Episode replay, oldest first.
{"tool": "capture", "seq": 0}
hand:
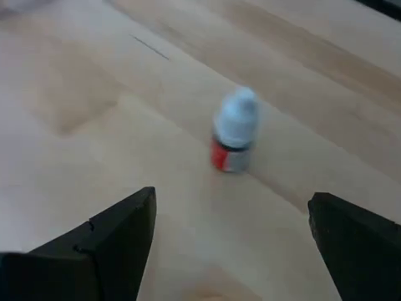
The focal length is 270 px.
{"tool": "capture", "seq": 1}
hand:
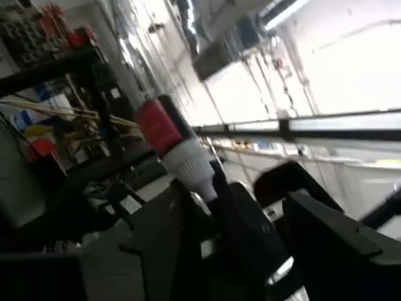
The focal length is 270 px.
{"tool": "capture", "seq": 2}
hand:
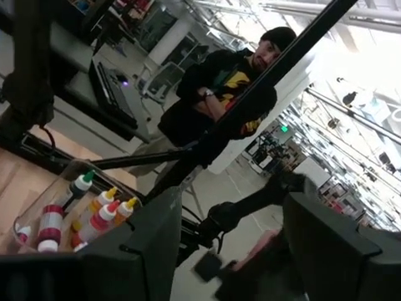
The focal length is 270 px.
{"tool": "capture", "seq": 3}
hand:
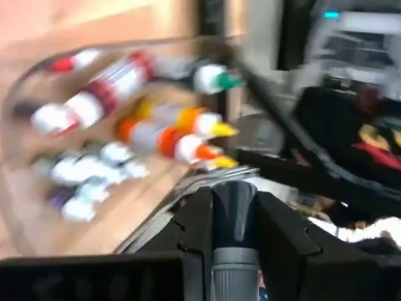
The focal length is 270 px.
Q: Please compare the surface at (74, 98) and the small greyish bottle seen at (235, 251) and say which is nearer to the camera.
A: The small greyish bottle seen at (235, 251) is closer to the camera.
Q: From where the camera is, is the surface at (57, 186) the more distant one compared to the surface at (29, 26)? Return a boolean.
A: True
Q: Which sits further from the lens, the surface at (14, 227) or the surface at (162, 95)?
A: It would be the surface at (162, 95).
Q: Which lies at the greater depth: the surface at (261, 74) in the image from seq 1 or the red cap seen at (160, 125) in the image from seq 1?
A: Probably the surface at (261, 74) in the image from seq 1.
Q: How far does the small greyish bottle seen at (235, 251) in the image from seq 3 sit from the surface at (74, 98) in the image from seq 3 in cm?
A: That's roughly 19.8 cm.
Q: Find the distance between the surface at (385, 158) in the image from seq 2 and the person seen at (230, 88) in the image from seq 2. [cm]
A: roughly 450.1 cm
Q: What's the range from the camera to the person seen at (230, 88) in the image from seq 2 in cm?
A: The camera is 142.8 cm from the person seen at (230, 88) in the image from seq 2.
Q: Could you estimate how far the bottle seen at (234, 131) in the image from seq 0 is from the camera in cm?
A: Its depth is about 10.3 cm.
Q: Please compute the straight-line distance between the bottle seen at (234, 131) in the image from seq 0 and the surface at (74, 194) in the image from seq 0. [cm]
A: approx 7.8 cm
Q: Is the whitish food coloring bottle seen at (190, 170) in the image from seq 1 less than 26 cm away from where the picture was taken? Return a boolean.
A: True
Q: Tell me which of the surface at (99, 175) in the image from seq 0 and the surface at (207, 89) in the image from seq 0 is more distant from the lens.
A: I'd go with the surface at (207, 89) in the image from seq 0.
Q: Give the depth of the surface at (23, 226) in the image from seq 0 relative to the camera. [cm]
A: 11.7 cm or so.
